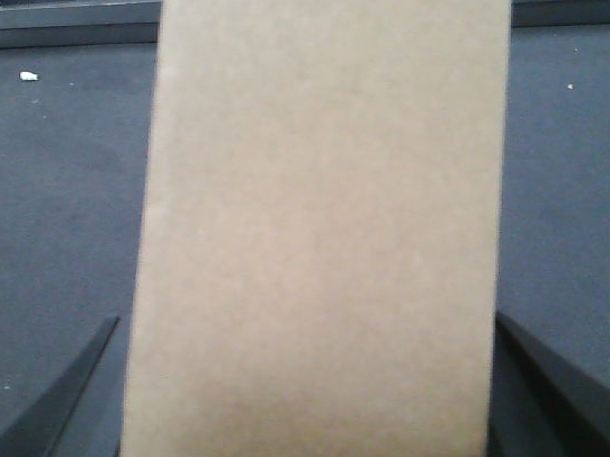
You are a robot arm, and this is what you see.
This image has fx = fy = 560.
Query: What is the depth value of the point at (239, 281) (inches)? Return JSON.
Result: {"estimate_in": 3}
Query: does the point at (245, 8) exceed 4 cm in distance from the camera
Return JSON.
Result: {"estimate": true}
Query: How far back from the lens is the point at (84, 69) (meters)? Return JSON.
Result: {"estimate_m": 1.03}
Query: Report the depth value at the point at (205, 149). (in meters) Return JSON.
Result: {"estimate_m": 0.09}
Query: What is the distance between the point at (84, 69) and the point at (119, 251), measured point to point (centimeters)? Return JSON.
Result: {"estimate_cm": 57}
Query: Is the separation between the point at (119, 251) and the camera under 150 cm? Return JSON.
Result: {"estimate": true}
